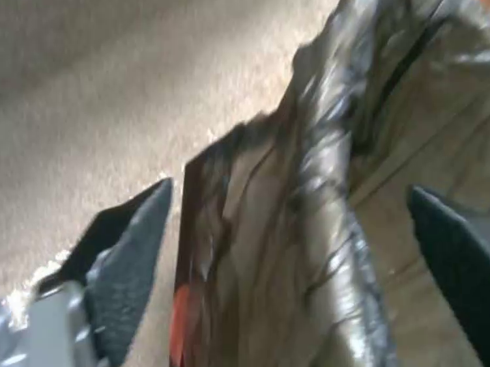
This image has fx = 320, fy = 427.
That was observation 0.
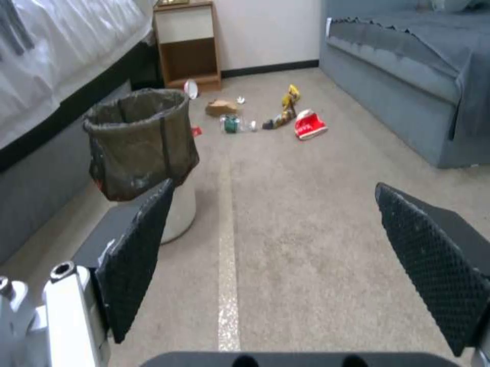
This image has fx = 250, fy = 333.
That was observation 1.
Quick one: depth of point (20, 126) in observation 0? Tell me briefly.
Depth: 11.0 inches.

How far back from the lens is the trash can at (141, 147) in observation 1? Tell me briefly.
20.3 inches or so.

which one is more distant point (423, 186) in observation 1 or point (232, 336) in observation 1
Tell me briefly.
Point (423, 186) in observation 1 is more distant.

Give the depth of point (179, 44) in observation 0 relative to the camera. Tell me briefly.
Around 15.7 inches.

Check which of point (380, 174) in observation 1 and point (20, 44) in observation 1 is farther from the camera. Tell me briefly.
Point (380, 174) in observation 1, I'd say.

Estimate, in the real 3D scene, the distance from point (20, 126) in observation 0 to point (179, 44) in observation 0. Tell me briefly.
approx 7.4 inches

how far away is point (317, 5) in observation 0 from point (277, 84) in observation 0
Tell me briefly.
Approximately 8.2 inches.

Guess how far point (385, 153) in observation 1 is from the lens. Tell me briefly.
I'd estimate 33.9 inches.

